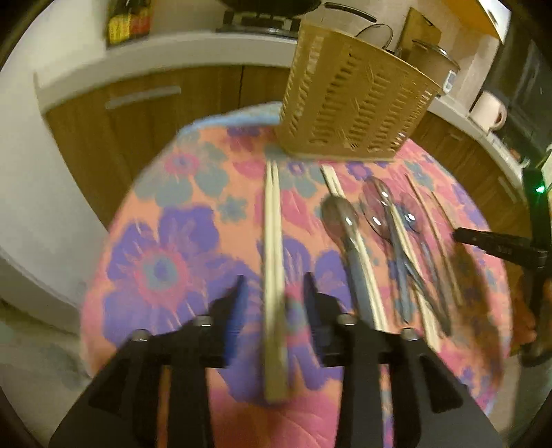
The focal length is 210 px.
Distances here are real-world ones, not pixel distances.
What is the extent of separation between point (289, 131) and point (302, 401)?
0.242 meters

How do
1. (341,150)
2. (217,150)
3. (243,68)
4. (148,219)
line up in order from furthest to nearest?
(243,68) → (341,150) → (217,150) → (148,219)

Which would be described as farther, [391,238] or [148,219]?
[391,238]

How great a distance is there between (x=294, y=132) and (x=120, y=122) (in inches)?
12.79

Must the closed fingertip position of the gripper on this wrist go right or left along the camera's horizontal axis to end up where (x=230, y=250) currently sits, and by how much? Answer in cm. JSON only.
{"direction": "left", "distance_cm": 3.2}

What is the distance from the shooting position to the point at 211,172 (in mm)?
187

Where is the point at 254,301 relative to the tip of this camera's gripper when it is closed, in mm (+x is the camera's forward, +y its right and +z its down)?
(3, -14, 13)

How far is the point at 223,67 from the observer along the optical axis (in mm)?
263

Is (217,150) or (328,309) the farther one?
(217,150)

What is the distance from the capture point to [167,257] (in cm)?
13.6

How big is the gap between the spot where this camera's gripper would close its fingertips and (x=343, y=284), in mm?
56

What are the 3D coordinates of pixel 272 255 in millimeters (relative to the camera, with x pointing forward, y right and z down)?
(152, -3, 19)

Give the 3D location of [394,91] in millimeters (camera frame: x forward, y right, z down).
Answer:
(162, 124, -145)

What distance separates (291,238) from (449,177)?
0.397 metres

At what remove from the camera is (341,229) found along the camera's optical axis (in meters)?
0.178

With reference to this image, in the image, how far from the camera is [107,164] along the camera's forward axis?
331 mm

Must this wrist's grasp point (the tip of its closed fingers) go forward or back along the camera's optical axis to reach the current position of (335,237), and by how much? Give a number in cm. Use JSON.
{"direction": "forward", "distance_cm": 4.4}

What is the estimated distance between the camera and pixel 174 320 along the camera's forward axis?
0.114 metres

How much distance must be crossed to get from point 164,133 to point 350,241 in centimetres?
37.4

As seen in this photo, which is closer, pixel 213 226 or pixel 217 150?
pixel 213 226

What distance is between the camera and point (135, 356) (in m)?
0.053

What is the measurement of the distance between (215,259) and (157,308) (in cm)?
5.4

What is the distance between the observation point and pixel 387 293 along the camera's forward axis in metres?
0.154

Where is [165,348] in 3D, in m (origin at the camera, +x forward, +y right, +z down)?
(0.062, -0.042, 0.045)

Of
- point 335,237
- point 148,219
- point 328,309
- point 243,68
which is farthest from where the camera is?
point 243,68

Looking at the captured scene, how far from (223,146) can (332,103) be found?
0.122 metres

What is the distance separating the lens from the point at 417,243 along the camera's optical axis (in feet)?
0.636
